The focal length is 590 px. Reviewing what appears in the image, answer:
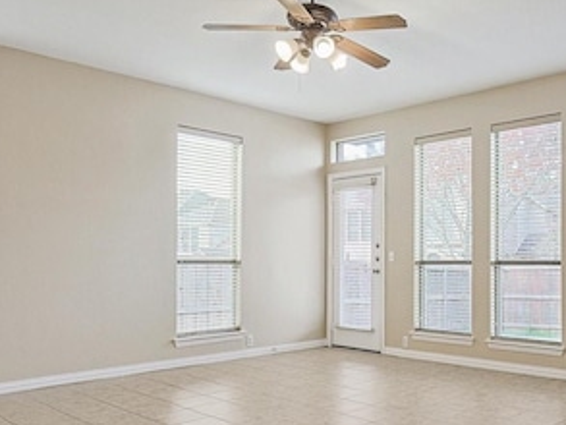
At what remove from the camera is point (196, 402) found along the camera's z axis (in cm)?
475

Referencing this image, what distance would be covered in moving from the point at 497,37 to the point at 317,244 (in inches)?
150

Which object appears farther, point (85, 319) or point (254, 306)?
point (254, 306)

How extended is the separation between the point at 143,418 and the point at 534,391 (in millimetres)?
3095

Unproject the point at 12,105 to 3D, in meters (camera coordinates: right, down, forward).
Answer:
(-2.19, -0.88, 5.53)

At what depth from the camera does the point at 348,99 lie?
254 inches

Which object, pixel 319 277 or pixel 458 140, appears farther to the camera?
pixel 319 277

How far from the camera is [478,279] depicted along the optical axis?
581 cm

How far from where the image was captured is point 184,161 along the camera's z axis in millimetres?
6547

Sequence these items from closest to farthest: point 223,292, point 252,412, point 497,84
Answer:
point 252,412
point 497,84
point 223,292

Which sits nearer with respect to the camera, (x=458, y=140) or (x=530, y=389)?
(x=530, y=389)

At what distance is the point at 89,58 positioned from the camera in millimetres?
5711

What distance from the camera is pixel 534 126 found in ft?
17.8

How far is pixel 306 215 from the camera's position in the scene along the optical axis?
24.6 ft

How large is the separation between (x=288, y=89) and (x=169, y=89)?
4.03ft

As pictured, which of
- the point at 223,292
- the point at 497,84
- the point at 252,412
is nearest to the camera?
the point at 252,412

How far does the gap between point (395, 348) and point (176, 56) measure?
3851 millimetres

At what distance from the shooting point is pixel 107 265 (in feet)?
19.5

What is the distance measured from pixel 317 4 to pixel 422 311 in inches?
149

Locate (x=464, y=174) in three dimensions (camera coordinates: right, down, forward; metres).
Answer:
(1.96, -0.41, 6.06)

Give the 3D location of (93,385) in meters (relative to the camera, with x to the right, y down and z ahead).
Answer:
(-1.61, 1.54, 5.56)

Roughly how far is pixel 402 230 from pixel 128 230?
289 centimetres

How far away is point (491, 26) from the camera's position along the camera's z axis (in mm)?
4224
